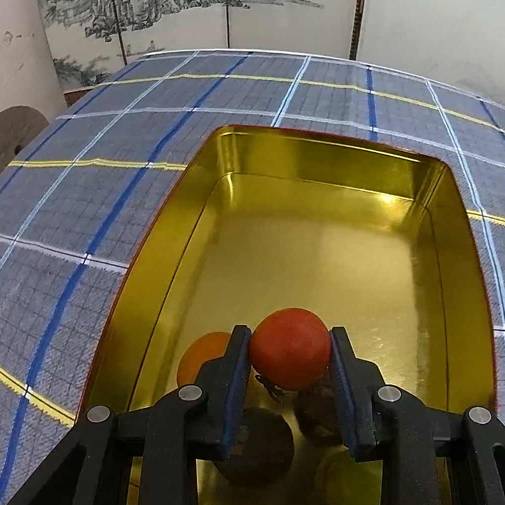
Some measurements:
Before I pick it up, is the red tomato located at (290, 343) wider than 10 millimeters? Return a boolean.
=> True
What is the distance between the camera and the green fruit located at (349, 485)?
=> The green fruit located at (349, 485) sits about 99 millimeters away.
